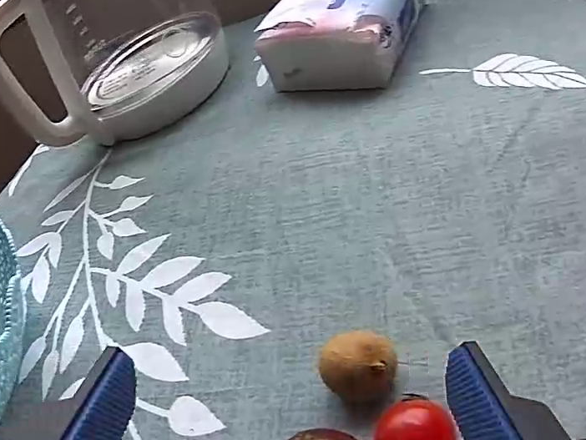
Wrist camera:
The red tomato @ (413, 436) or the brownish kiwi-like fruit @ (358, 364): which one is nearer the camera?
red tomato
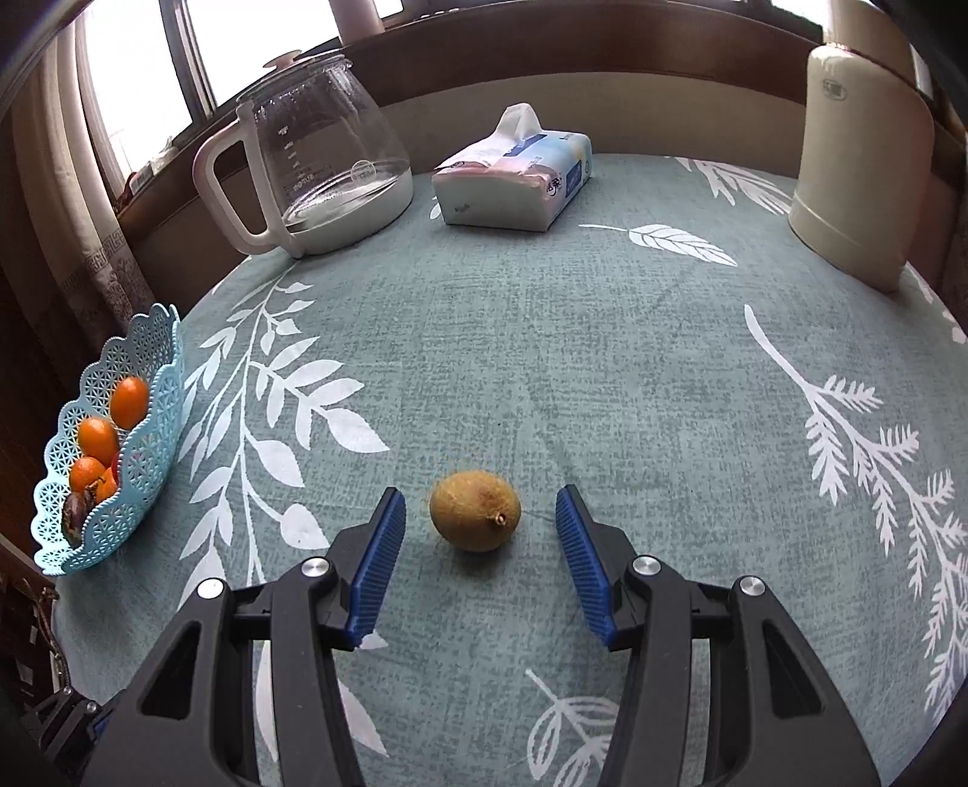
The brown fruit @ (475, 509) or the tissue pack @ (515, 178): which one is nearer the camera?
brown fruit
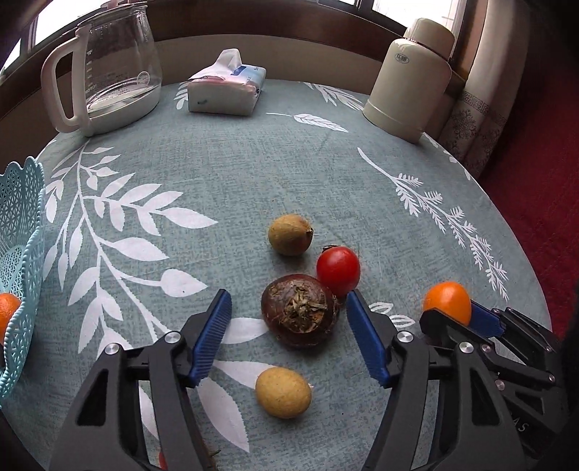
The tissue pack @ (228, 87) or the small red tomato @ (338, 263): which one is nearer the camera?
small red tomato
